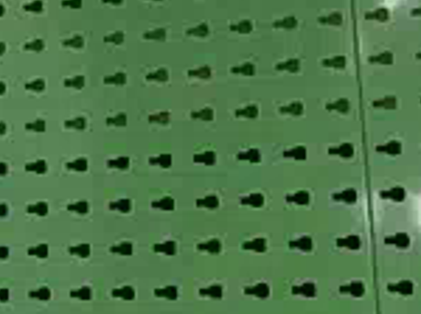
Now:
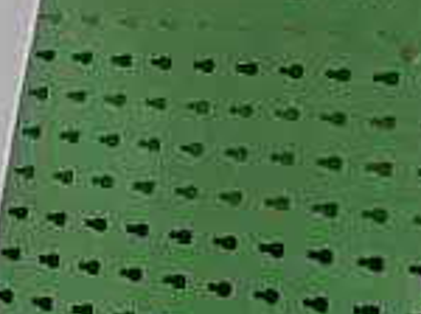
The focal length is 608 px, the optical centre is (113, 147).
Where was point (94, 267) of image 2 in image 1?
[42, 209]
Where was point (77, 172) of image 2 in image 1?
[9, 122]
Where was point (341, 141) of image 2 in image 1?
[250, 47]
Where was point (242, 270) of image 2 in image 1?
[180, 183]
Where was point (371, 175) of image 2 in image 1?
[282, 73]
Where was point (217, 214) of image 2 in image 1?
[148, 136]
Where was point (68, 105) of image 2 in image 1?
out of view
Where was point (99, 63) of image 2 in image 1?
[11, 13]
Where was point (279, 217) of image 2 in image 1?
[205, 127]
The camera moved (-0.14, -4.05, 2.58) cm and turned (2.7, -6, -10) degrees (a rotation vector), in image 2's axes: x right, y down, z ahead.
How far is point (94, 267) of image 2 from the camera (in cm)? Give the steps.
Match in image 1: (42, 209)
Lens distortion: small
With the camera's turn undone = (42, 209) rotated by (-2.7, 6, 10) degrees = (93, 230)
Parallax in y = 230 − 267 = -37 px
Pixels from centre = 230 − 147 = 83 px
Depth = (focal length × move down − pixels from centre × move ahead) / parallax = (608 × (-4.05) − 83 × 2.58) / (-37) = (-2462.4 − 214.14) / (-37) = -2676.54 / (-37) = 72.3 cm
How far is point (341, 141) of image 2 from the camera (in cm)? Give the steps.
Match in image 1: (250, 47)
Lens distortion: small
With the camera's turn undone = (250, 47) rotated by (-2.7, 6, 10) degrees = (331, 105)
Parallax in y = 105 − 141 = -36 px
Pixels from centre = 105 − 147 = -42 px
Depth = (focal length × move down − pixels from centre × move ahead) / parallax = (608 × (-4.05) − (-42) × 2.58) / (-36) = (-2462.4 − (-108.36)) / (-36) = -2354.04 / (-36) = 65.4 cm
